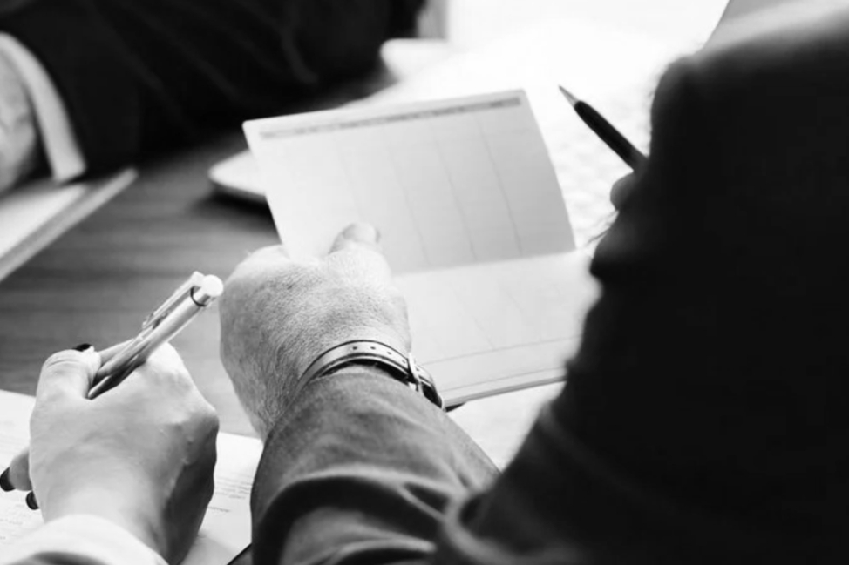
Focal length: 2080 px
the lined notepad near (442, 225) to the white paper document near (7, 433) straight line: 11.3 in
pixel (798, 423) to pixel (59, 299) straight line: 21.7 in
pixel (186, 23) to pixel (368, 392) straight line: 24.6 in
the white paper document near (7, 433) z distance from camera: 41.5 in
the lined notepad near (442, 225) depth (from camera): 46.3 in
